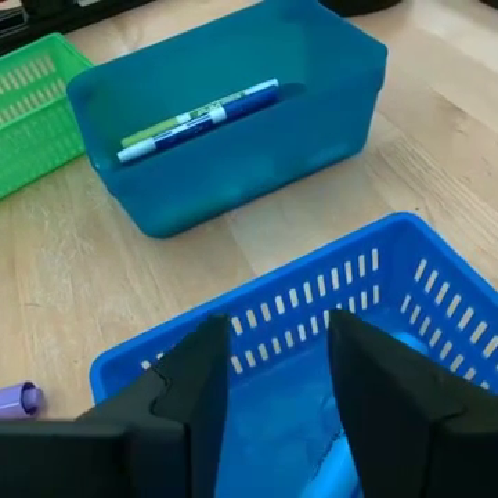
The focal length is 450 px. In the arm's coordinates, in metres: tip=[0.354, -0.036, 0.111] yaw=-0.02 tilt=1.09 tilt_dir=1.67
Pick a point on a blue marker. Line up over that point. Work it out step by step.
Blue marker: at (336, 464)
Spot straight below the gripper: (312, 463)
Error right in the picture ≈ 0.010 m
Error up in the picture ≈ -0.003 m
Picture right, in the arm's axes = (cos(yaw), sin(yaw)) = (cos(-0.02), sin(-0.02)) = (1.000, -0.020)
Picture up, in the arm's axes = (-sin(yaw), cos(yaw)) = (0.020, 1.000)
Move = error right × picture right + error up × picture up = 0.010 × (1.000, -0.020) + (-0.003) × (0.020, 1.000) = (0.010, -0.003) m
Target = tip + move = (0.354, -0.036) + (0.010, -0.003) = (0.364, -0.039) m
Distance to move = √(0.010² + (-0.003)²) = 0.010 m
Lined up before moving (within 0.02 m)? 0.010 < 0.02, so yes
